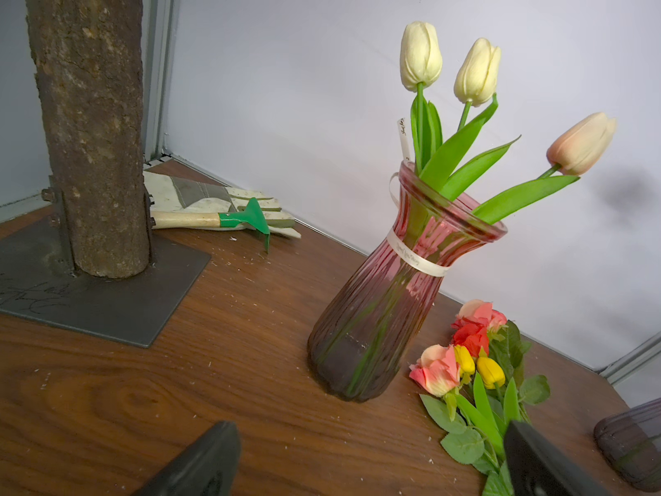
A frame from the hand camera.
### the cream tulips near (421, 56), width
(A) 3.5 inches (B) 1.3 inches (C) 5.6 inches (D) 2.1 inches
B

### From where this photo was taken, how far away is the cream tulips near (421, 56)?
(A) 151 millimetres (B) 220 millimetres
B

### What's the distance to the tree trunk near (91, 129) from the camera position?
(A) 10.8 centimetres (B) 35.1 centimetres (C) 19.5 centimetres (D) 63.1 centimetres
C

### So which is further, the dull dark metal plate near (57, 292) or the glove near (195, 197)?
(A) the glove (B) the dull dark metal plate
A

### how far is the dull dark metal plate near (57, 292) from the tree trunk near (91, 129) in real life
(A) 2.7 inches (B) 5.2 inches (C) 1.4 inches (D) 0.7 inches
B

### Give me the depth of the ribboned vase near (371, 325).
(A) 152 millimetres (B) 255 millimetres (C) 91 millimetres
B

